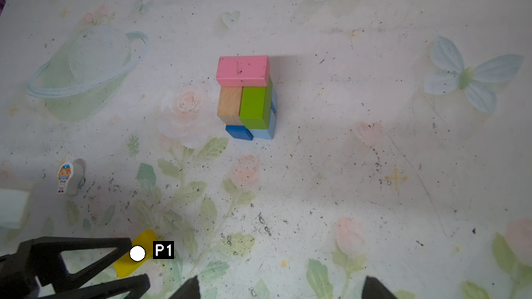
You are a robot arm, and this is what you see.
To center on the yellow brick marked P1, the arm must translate left.
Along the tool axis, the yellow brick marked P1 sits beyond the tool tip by 14.2 centimeters.
